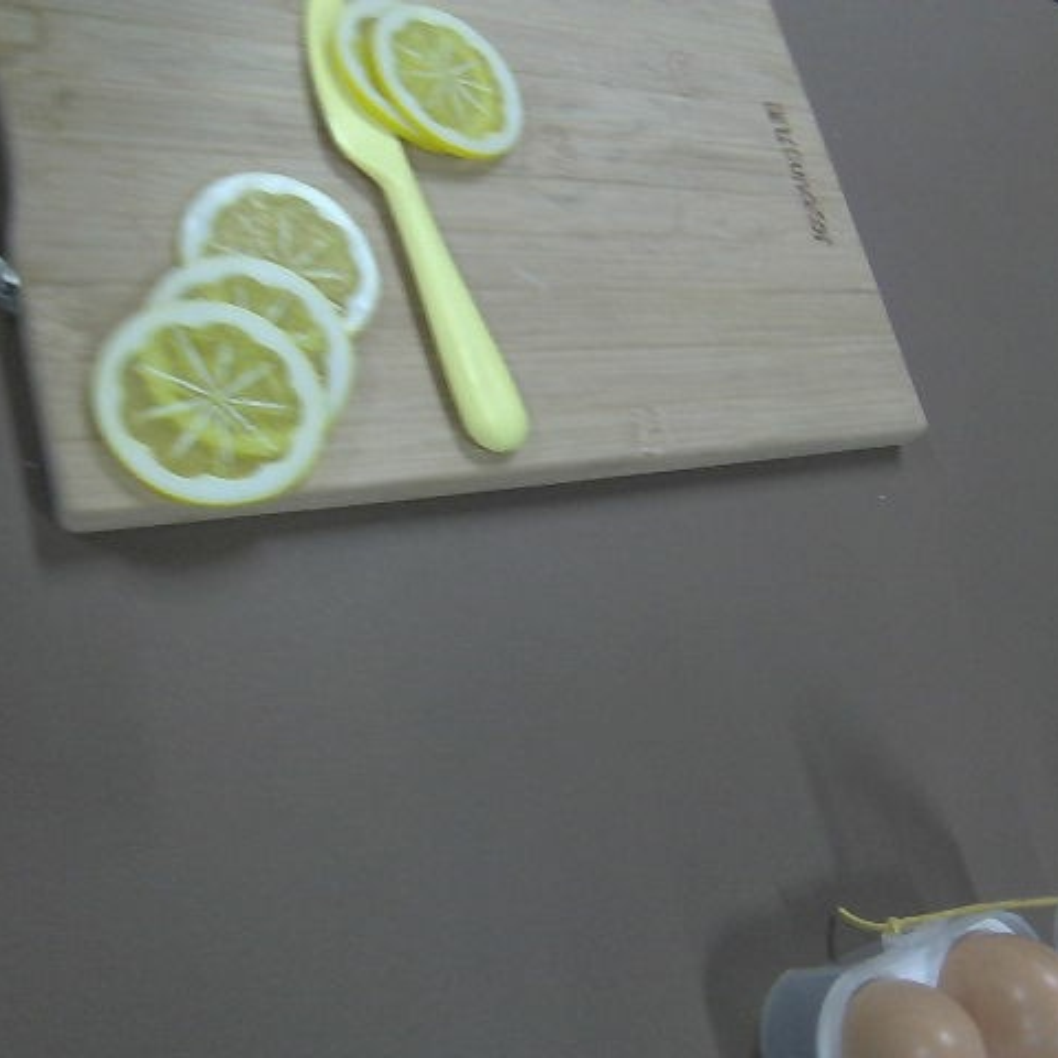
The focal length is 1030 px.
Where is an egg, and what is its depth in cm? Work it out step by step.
Location: (895, 1019)
Endpoints: (845, 1018), (970, 1018)
Size in pixels = 970 - 845 = 125 px
True size ~ 3.5 cm
Distance = focal length * true size / size in pixels = 1030 * 3.5 / 125 = 28.8 cm
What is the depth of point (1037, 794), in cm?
41.6
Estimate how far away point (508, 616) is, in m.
0.33
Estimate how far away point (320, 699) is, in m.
0.29
